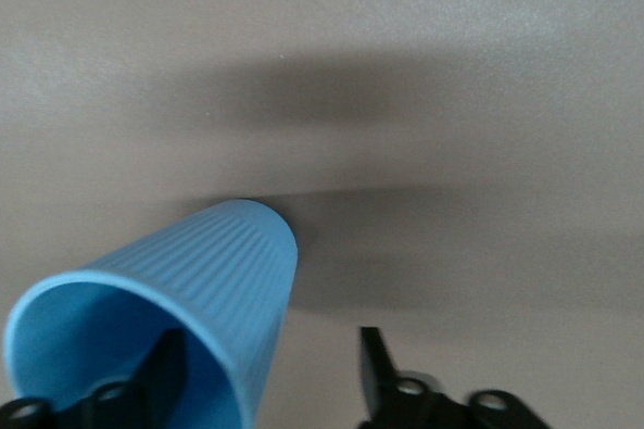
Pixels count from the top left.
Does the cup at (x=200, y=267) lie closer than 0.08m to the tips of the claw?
yes
